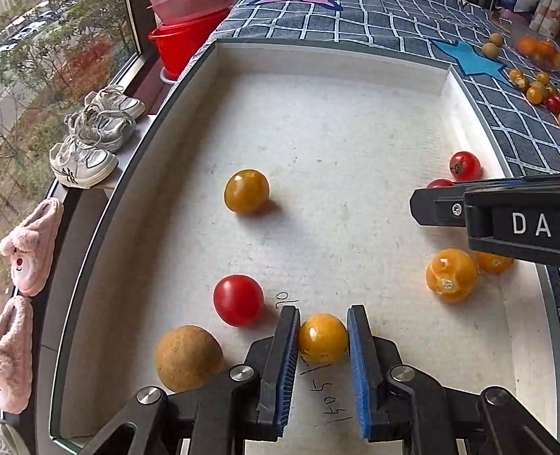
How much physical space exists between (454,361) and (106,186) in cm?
79.7

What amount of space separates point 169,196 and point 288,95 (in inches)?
4.90

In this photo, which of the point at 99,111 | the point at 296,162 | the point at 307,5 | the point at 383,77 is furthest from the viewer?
the point at 99,111

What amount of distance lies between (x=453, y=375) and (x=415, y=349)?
23 millimetres

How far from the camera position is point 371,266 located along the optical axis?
0.144m

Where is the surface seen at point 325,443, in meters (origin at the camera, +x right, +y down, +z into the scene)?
(0.015, 0.087, 0.101)

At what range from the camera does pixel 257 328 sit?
129 mm

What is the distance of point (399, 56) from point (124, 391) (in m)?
0.301

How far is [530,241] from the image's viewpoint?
0.054 meters

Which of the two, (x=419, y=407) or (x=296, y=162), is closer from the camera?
(x=419, y=407)

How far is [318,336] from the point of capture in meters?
0.107

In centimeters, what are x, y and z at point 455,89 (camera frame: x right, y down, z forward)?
(14.0, -11.6, 20.5)

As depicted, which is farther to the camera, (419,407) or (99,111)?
(99,111)

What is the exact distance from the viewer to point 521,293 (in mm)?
118

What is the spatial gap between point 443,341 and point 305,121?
165 mm

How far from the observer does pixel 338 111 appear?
0.701 ft

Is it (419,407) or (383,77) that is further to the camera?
(383,77)

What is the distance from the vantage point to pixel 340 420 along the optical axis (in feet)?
0.347

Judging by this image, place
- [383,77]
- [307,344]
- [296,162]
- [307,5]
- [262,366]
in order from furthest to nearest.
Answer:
[307,5] → [383,77] → [296,162] → [307,344] → [262,366]

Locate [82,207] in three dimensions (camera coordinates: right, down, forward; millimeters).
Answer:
(-577, -59, 756)

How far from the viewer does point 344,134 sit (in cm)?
19.8

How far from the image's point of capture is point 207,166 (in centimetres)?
18.4

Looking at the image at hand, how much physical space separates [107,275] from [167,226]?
0.047m
